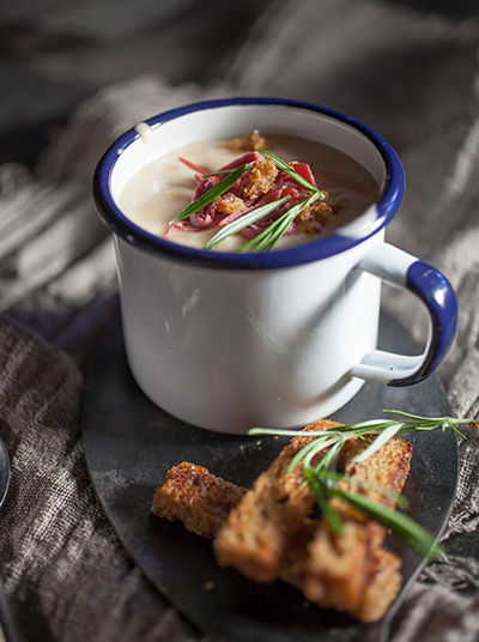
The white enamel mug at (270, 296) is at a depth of 30.2 cm.
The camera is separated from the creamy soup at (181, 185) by 34.7 cm.
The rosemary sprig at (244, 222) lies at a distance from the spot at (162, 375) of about 5.1 cm.
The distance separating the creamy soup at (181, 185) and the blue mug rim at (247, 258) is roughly 6.3 cm.
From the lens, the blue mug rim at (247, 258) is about 29.2 cm away.
